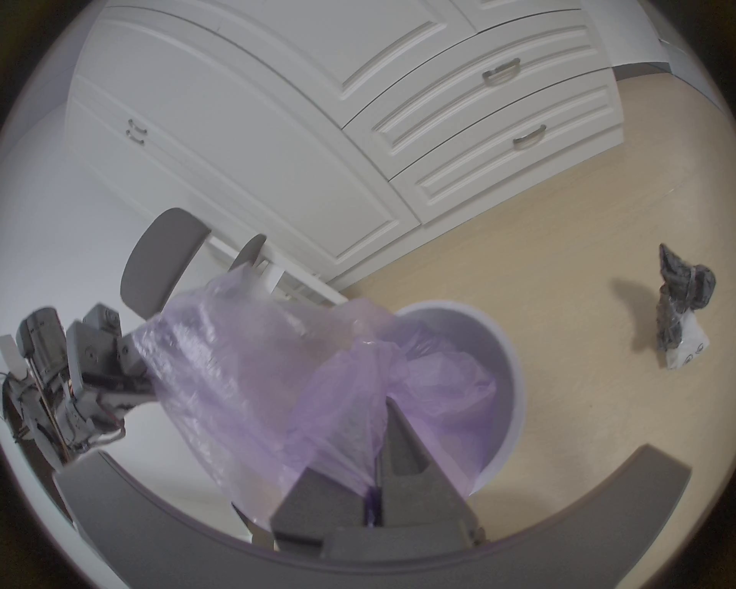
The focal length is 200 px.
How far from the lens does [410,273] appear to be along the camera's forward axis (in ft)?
2.17

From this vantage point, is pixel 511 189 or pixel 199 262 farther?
pixel 199 262

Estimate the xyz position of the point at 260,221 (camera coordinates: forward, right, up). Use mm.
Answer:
(613, -370, 254)

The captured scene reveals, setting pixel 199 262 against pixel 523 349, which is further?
pixel 199 262

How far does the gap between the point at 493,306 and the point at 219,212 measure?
35.07 inches

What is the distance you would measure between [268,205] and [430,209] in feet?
1.67

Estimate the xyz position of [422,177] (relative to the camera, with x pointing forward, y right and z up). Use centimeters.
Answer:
(48.2, 14.7, 31.8)

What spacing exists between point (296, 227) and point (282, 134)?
302 mm

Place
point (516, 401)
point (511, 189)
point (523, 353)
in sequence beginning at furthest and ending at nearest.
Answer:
point (511, 189) → point (523, 353) → point (516, 401)

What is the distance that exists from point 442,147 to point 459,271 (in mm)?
331

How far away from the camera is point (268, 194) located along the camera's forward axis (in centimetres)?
53.6

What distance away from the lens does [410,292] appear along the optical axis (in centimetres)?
61.8

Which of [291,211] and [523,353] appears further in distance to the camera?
[291,211]

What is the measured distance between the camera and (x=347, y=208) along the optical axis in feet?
1.88

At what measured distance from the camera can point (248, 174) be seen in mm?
477

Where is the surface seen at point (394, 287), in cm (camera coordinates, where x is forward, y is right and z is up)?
(68.3, 9.1, 2.8)

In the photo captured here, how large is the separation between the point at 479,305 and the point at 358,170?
0.46 metres

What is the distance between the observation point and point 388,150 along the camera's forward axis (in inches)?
17.00

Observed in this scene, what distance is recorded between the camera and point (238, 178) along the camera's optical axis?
19.11 inches

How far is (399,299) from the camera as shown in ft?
2.09

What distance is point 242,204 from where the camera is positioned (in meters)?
0.56

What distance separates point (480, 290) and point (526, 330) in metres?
0.15

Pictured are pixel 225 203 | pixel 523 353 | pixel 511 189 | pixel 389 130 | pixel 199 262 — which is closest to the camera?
pixel 523 353
